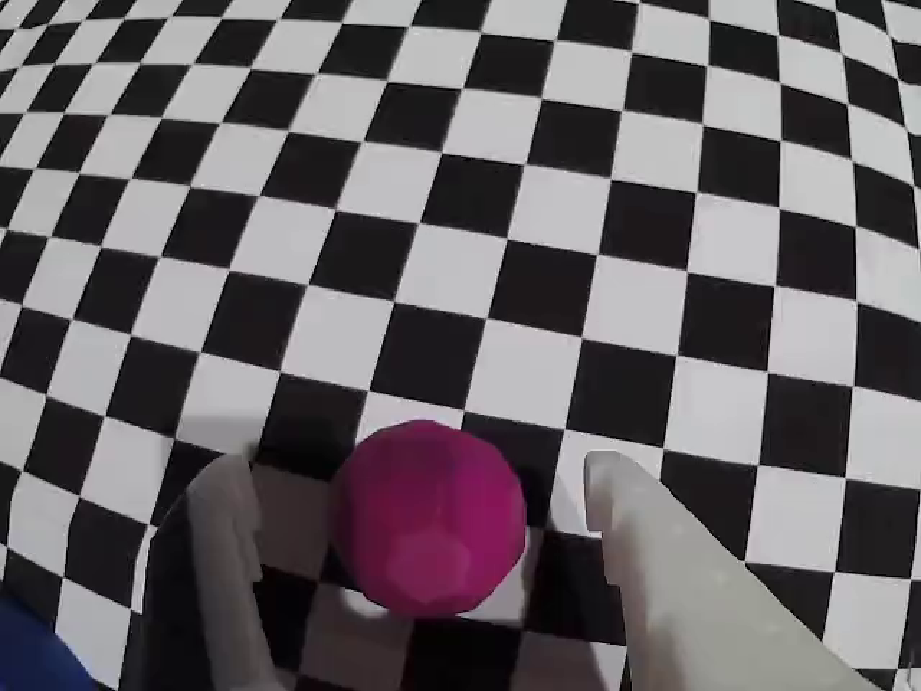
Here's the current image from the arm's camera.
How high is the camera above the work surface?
Approx. 5.9 inches
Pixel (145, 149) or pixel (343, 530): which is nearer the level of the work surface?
Pixel (145, 149)
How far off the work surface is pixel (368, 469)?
Approx. 1.1 inches
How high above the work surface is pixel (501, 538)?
Approx. 1.0 inches
